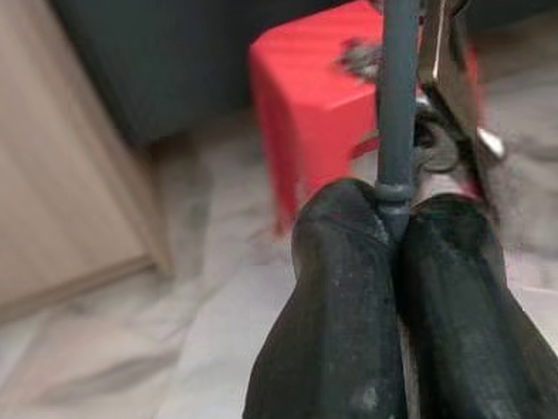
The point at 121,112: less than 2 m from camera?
Yes
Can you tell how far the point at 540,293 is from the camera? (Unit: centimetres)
96 cm
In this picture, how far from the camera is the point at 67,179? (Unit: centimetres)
98 cm
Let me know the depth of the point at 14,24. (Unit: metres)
0.82 m
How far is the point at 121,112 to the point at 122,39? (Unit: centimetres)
15 cm
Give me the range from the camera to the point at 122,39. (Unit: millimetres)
1024 mm
